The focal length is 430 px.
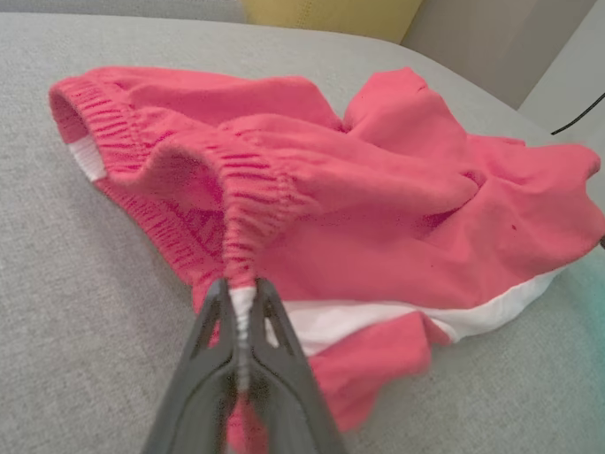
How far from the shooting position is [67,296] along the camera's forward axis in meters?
0.14

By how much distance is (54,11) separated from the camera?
0.49 meters

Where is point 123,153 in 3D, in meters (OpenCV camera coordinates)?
(-0.065, -0.027, 0.152)

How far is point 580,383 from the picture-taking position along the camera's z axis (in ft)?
0.83

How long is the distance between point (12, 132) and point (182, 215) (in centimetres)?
10.0

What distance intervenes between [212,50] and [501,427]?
0.33 meters

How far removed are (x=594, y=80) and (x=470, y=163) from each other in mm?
872

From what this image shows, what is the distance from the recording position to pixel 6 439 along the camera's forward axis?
0.11m

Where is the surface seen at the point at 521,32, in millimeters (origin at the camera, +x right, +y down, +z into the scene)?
(369, -330, 799)

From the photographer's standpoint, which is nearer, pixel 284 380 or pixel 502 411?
pixel 284 380

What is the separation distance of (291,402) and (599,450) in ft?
0.78

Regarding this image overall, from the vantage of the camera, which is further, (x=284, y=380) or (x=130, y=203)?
(x=130, y=203)

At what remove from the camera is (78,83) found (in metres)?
0.16

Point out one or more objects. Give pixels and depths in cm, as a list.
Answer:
- elastic (241,293): 9.3 cm

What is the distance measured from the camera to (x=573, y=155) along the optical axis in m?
0.28

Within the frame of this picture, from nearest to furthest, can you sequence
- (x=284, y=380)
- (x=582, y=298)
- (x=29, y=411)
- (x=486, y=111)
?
(x=284, y=380) → (x=29, y=411) → (x=582, y=298) → (x=486, y=111)

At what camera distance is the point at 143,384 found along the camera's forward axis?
0.14 m

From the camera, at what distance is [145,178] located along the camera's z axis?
0.14 meters
